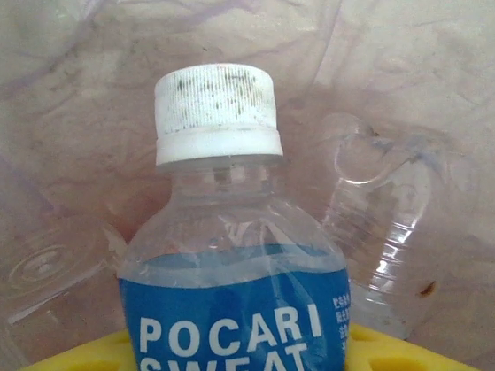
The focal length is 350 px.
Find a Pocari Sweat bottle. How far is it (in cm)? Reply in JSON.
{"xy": [235, 280], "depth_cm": 5.9}
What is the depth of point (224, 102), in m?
0.069
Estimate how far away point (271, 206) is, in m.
0.073
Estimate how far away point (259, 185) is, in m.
0.075
